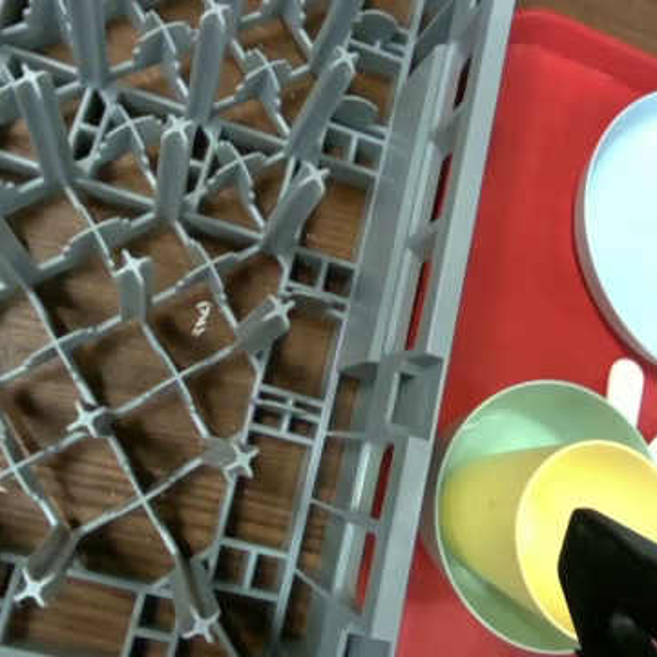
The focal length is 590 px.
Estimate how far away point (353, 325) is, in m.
0.282
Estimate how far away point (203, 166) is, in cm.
28.9
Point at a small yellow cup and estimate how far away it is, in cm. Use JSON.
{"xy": [510, 495], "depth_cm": 22.7}
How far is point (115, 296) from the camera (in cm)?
28.5
